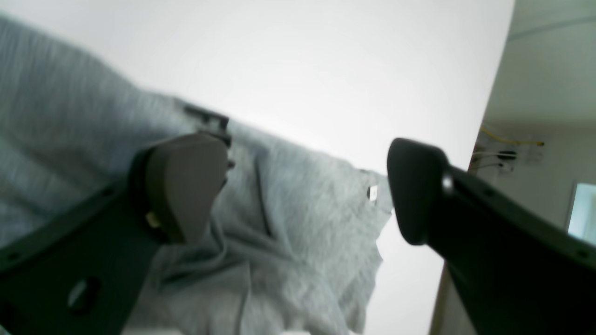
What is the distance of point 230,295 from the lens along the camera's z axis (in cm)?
20.5

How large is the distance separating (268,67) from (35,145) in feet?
0.568

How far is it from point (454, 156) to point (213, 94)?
0.972 feet

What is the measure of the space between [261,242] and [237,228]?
24 mm

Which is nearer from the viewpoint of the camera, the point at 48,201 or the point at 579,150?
the point at 48,201

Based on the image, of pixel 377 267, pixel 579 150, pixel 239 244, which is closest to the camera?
pixel 239 244

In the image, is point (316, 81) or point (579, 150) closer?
point (316, 81)

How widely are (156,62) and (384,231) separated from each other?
269 mm

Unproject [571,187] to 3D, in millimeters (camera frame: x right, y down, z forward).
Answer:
(1411, 100, 1302)

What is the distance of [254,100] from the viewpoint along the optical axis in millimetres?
225

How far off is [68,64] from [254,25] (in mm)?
138

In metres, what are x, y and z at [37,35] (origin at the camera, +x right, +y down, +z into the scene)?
(-0.165, -0.083, 0.156)

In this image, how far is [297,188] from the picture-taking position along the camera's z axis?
0.231m

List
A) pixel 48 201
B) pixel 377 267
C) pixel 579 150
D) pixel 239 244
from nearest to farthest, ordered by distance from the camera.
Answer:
pixel 48 201
pixel 239 244
pixel 377 267
pixel 579 150

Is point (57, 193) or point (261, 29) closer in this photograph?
point (57, 193)

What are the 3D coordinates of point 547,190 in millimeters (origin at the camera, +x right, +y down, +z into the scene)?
(1336, 122, 1355)

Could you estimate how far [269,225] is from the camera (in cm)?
22.1

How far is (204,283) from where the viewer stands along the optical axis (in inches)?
7.76

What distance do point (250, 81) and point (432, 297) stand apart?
1.077 feet

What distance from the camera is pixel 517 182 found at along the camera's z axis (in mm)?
1444

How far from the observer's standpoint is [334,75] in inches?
10.07

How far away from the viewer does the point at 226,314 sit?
0.204 metres

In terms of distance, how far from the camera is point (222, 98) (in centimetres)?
21.5
